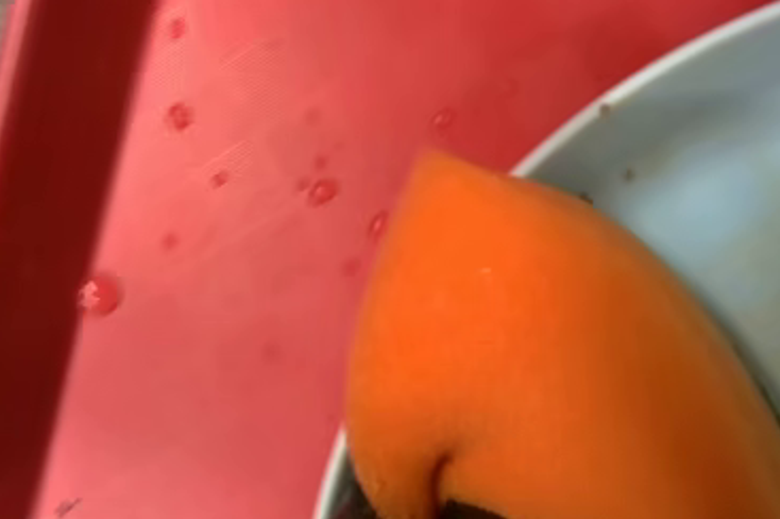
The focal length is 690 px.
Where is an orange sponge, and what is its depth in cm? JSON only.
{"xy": [557, 407], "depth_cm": 8.6}
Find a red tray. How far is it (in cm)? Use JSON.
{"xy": [287, 24], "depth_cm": 11.4}
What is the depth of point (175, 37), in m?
0.116
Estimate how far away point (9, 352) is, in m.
0.114
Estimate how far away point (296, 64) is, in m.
0.114
